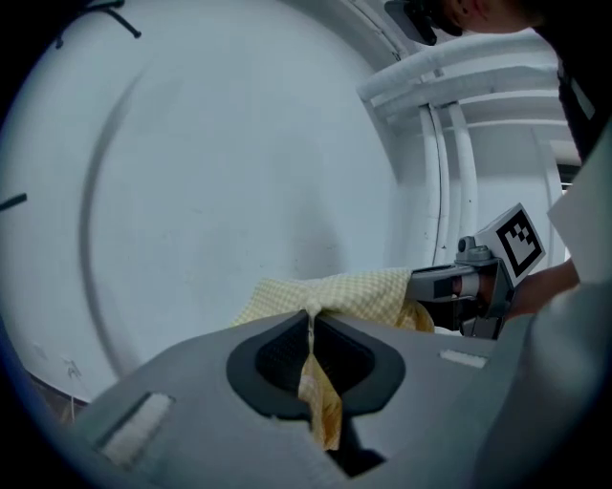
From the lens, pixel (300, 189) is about 0.528 meters away.
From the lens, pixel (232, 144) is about 0.374 meters away.
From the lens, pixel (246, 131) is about 0.387 meters away.
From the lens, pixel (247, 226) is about 0.438 meters away.
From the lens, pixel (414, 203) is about 0.861 meters away.
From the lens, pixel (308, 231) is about 0.567 meters away.
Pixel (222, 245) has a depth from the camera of 0.403 meters.
